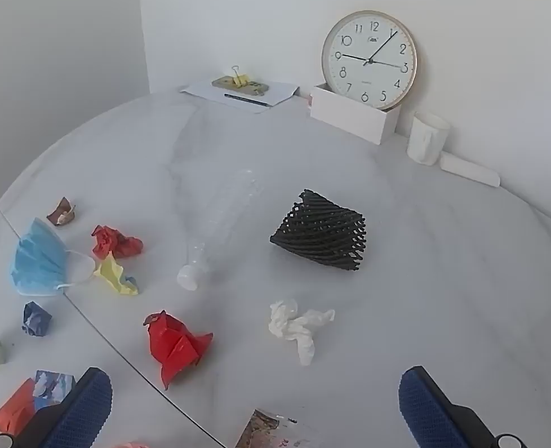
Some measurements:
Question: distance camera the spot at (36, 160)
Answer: It's 27.1 in away.

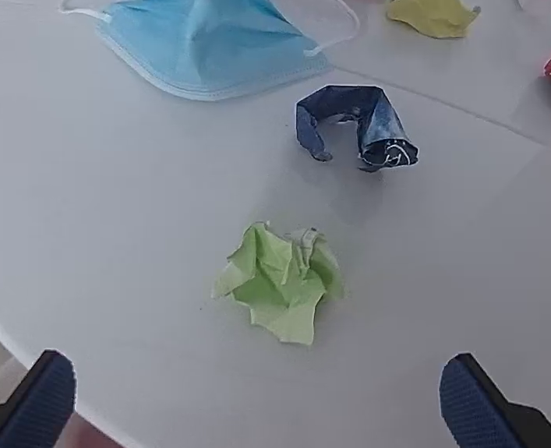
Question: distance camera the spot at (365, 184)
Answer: It's 9.3 in away.

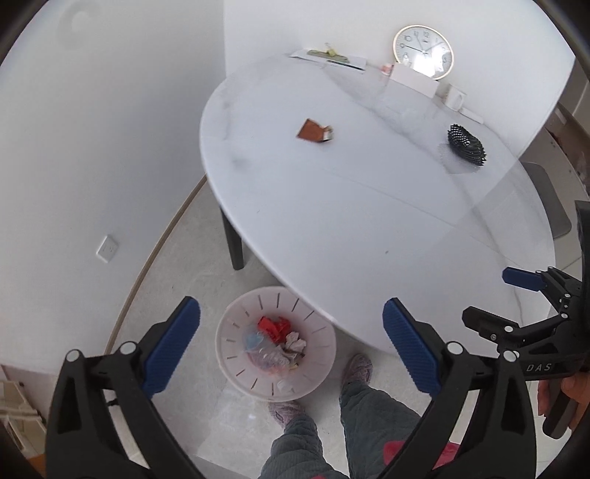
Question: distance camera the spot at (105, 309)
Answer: It's 28.8 in away.

